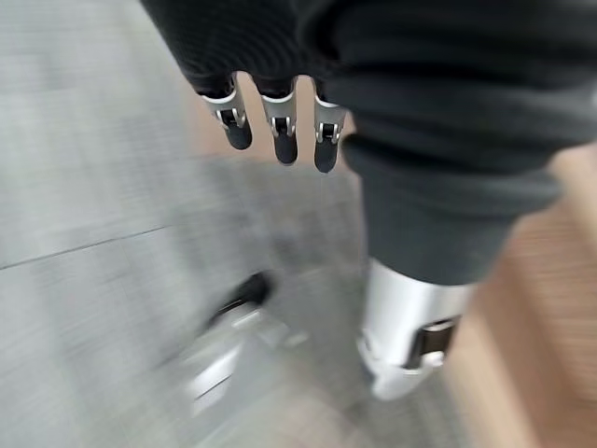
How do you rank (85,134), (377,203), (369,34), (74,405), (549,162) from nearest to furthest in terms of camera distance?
1. (369,34)
2. (549,162)
3. (377,203)
4. (74,405)
5. (85,134)

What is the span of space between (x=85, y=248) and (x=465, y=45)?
0.65 meters

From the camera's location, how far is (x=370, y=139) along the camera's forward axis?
104 mm

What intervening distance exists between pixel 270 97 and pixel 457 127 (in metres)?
0.07

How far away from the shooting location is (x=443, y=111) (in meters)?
0.08

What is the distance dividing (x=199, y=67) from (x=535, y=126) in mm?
93

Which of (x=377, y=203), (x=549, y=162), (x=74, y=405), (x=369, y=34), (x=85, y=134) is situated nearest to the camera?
(x=369, y=34)

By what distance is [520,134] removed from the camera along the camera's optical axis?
7.9 cm

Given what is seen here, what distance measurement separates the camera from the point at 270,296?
0.61m

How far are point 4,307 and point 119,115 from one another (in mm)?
410

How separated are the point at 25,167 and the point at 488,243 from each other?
733 millimetres

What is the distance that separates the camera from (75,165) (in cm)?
56.4

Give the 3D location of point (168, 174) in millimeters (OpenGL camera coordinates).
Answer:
(-286, 134, -613)

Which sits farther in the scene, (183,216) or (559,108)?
(183,216)

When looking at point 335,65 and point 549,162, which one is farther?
point 549,162

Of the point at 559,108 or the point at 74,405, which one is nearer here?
the point at 559,108

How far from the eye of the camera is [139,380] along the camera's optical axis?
1.679 feet

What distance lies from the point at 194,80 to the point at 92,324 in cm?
56.6

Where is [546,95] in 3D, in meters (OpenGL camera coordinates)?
(0.060, 0.035, -0.073)

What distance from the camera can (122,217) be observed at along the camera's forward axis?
0.57 metres

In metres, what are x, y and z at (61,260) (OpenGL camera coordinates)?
(-0.430, -0.040, -0.517)

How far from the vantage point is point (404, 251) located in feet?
0.46

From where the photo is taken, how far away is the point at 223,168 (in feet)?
2.14
